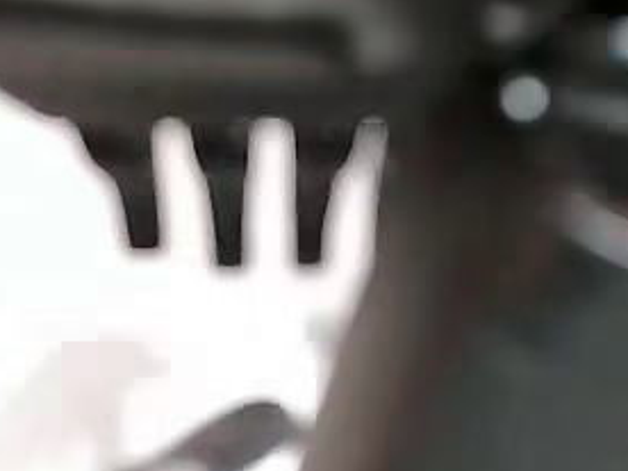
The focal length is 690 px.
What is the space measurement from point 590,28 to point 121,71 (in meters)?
0.037

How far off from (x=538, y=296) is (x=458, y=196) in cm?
1.0

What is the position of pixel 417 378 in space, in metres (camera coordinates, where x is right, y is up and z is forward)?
(0.009, -0.012, 0.058)

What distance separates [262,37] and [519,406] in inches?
1.35

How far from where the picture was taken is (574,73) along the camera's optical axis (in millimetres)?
53

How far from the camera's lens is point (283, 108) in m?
0.065

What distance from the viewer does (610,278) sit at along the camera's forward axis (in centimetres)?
4.8

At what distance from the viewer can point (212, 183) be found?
0.564 feet

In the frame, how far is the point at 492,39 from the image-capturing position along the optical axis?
0.054 meters

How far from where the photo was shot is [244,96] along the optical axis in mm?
63

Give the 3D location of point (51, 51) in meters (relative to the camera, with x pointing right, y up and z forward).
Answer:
(-0.022, 0.015, 0.058)

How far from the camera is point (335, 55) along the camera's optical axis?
55 millimetres

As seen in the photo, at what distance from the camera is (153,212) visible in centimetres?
16.2

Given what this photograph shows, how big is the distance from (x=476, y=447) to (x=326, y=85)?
0.107 ft

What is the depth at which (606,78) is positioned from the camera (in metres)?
0.053

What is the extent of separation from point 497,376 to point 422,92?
0.023 m

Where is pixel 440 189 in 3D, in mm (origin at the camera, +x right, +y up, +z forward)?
(10, 3, 58)

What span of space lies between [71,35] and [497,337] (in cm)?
4.0
